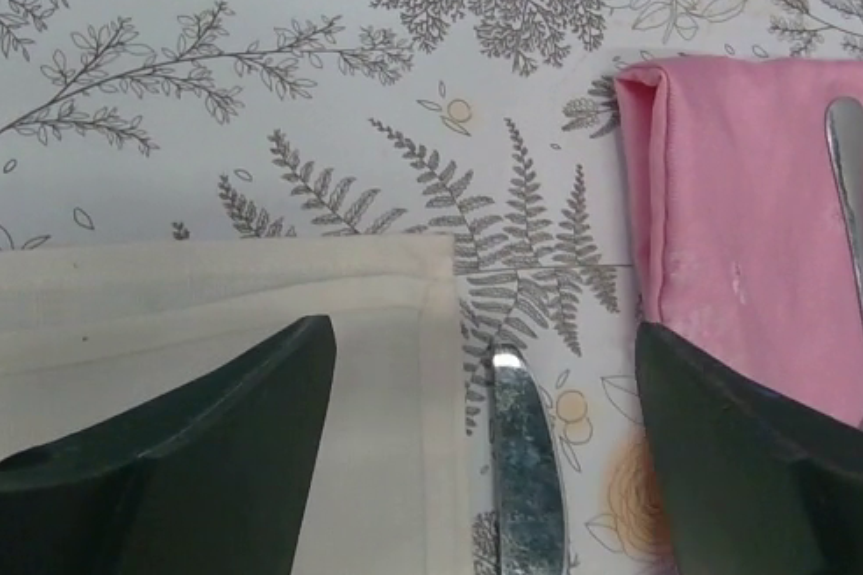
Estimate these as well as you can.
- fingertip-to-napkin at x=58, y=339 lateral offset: 11.1 centimeters left
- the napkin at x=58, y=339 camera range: 17.8 centimeters
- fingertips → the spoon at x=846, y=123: 18.3 centimeters
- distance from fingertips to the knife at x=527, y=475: 8.0 centimeters
